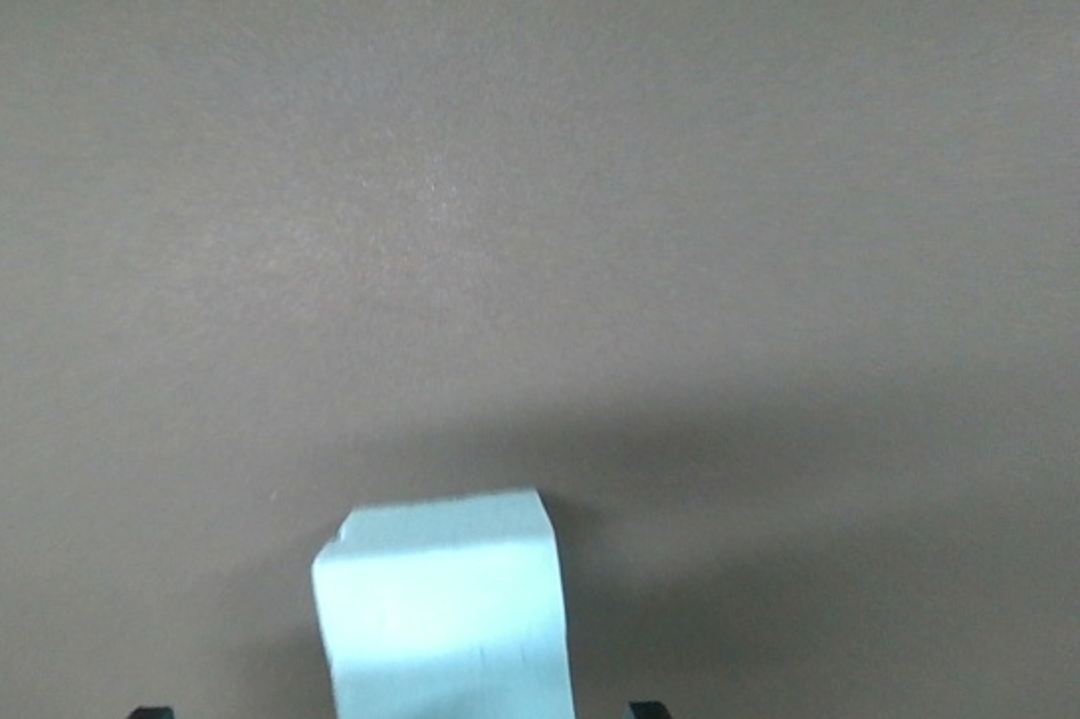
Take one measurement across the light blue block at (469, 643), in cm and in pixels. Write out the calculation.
True size: about 5.5 cm
Edge pixels: (330, 660), (564, 633)
Apparent size = sqrt((564 - 330)^2 + (660 - 633)^2) = 236 px
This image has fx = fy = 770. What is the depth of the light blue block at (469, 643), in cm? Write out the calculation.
Depth = focal length * true size / apparent size = 770 * 5.5 / 236 = 17.9 cm
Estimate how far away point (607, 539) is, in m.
0.23
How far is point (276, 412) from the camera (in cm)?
23.2
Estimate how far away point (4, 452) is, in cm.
23.8
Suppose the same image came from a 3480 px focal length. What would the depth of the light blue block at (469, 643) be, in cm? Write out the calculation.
Depth = focal length * true size / apparent size = 3480 * 5.5 / 236 = 81.1 cm
